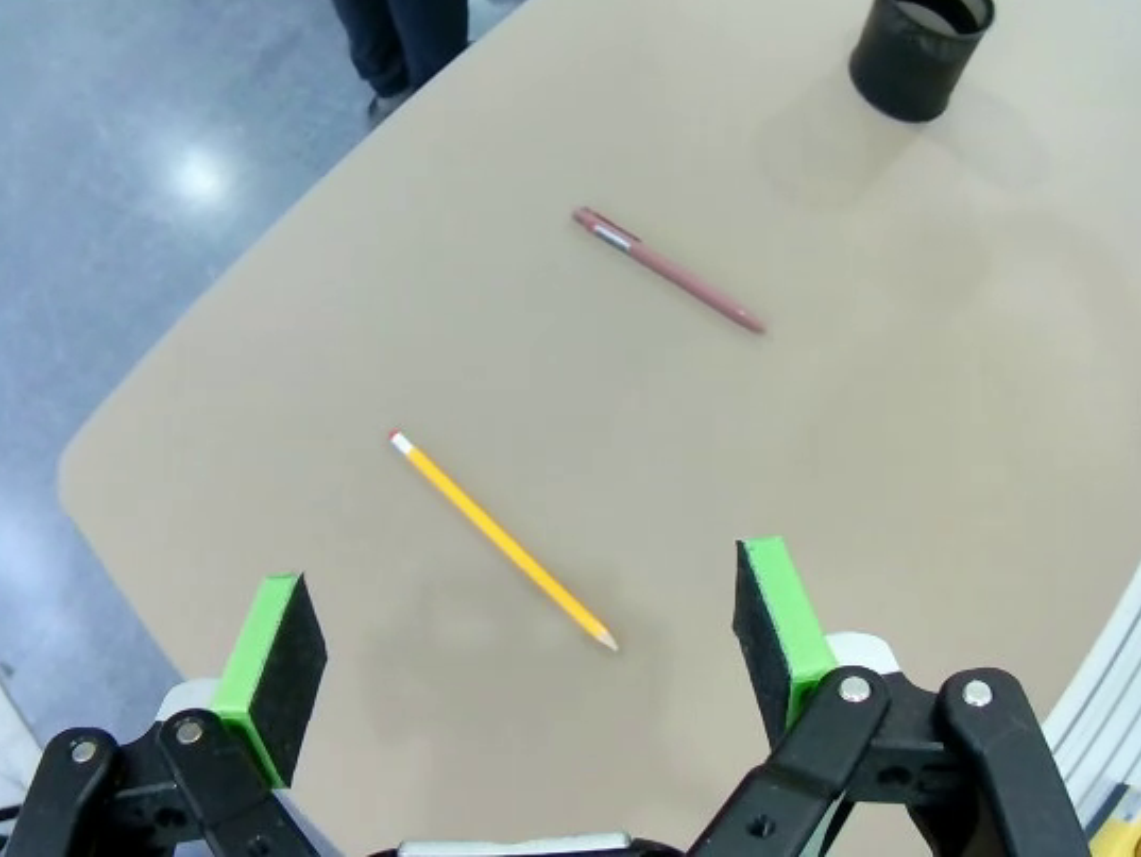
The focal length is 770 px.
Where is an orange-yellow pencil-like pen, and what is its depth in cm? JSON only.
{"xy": [504, 541], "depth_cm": 43.1}
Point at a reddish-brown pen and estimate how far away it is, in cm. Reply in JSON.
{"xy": [668, 271], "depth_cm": 47.3}
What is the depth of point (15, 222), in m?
1.704
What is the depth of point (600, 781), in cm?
38.9
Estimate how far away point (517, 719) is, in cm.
40.5
